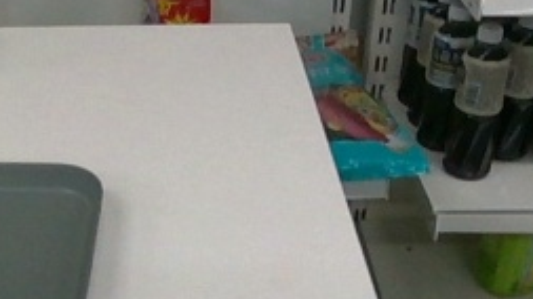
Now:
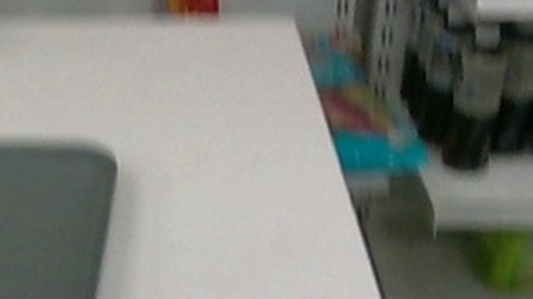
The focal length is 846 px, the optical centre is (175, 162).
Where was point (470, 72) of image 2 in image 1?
[472, 71]
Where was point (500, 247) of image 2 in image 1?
[502, 252]
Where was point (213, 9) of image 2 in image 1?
[205, 11]
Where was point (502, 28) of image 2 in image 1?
[505, 26]
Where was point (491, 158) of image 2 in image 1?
[494, 164]
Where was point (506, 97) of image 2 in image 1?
[509, 97]
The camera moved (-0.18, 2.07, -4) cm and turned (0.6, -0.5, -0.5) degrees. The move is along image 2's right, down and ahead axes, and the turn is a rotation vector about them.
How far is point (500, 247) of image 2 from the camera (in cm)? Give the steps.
Match in image 1: (502, 252)
Lens distortion: small
Without the rotation = (502, 252) rotated by (-0.6, 0.5, 0.5) degrees = (510, 264)
Disparity in y = 264 - 247 = 17 px
Pixels from centre = 264 - 162 = 102 px
Depth = (focal length * move down - pixels from centre * move ahead) / disparity = (846 * 2.07 - 102 * (-4)) / 17 = (1751.22 - (-408)) / 17 = 2159.22 / 17 = 127.0 cm
